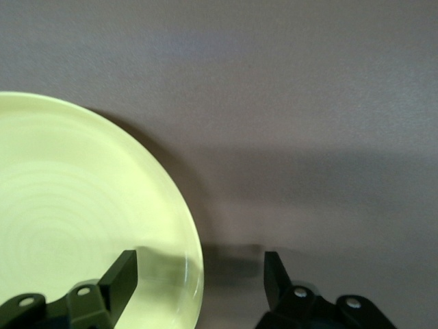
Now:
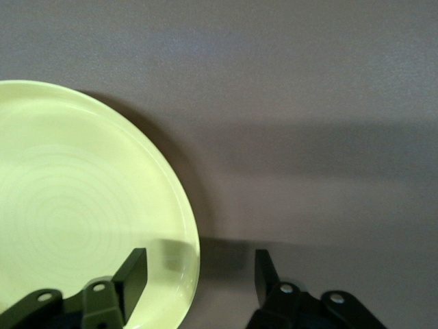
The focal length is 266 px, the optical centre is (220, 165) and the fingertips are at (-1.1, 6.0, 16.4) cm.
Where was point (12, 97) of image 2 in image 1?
[10, 109]
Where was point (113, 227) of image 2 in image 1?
[105, 240]
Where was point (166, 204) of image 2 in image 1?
[166, 215]
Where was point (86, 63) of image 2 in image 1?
[98, 80]
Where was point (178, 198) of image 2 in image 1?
[181, 210]
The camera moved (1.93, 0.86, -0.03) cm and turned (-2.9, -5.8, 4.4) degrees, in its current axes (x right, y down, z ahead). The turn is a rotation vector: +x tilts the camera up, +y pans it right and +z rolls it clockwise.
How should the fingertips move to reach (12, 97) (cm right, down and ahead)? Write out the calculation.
Match in image 1: (10, 109)
Lens distortion: small
With the camera's turn undone = (10, 109) rotated by (2.9, 5.8, -4.4) degrees = (45, 114)
Shift in x = 45 − 12 = 33 px
Pixels from centre = 45 − 220 = -175 px
Depth = (focal length × move right − pixels from centre × move ahead) / shift = (266 × 1.93 − (-175) × (-0.03)) / 33 = (513.38 − 5.25) / 33 = 508.13 / 33 = 15.4 cm
Right of the camera ≈ -12.2 cm
Down from the camera ≈ -4.0 cm
Offset = (right, down, depth) − fingertips = (-12.2, -4.0, 15.4) − (-1.1, 6.0, 16.4) = (-11.1, -10.0, -1.0) cm
Between the fingers? no
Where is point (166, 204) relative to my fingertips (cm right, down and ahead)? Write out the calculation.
Match in image 1: (166, 215)
Lens distortion: small
With the camera's turn undone = (166, 215) rotated by (2.9, 5.8, -4.4) degrees = (197, 203)
Shift in x = 197 − 166 = 31 px
Pixels from centre = 197 − 220 = -23 px
Depth = (focal length × move right − pixels from centre × move ahead) / shift = (266 × 1.93 − (-23) × (-0.03)) / 31 = (513.38 − 0.69) / 31 = 512.69 / 31 = 16.5 cm
Right of the camera = (x − centre x) × depth / focal length = (166 − 220) × 16.5 / 266 = -3.3 cm
Down from the camera = (y − centre y) × depth / focal length = (204 − 165) × 16.5 / 266 = 2.4 cm
Offset = (right, down, depth) − fingertips = (-3.3, 2.4, 16.5) − (-1.1, 6.0, 16.4) = (-2.2, -3.6, 0.1) cm
Between the fingers? no
